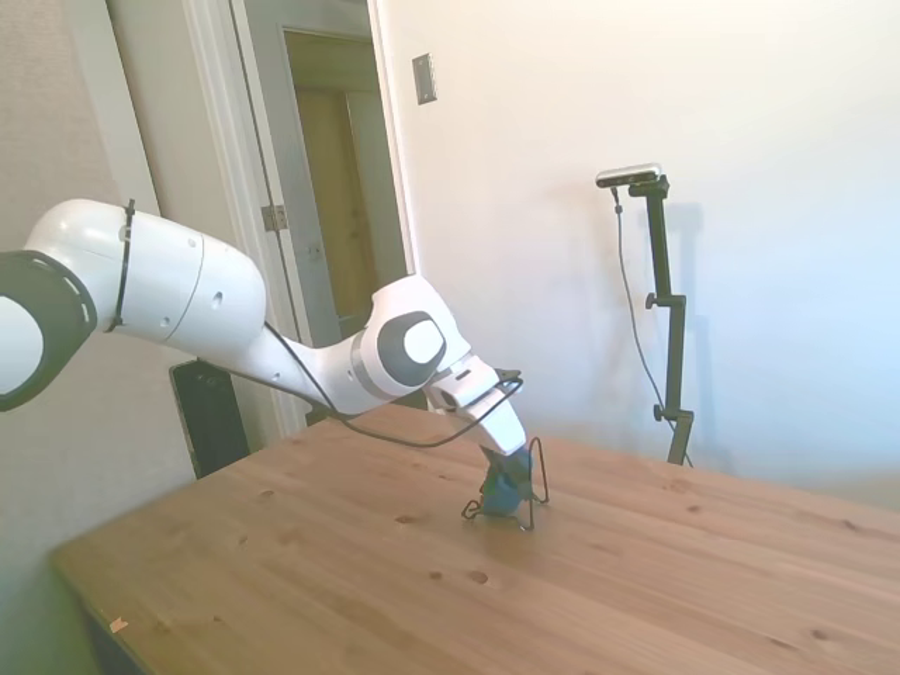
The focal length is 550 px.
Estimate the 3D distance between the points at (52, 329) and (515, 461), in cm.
54.8
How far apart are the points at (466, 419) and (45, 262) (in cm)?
51.1
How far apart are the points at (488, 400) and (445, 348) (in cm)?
8.4
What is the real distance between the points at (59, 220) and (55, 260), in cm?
4.8
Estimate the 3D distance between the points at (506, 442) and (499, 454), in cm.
7.2
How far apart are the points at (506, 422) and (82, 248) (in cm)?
46.6
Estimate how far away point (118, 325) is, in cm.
45.6
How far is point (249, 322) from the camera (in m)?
0.513
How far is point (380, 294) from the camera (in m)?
0.708
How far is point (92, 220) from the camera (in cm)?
42.9
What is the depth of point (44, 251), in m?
0.412
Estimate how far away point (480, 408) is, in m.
0.674
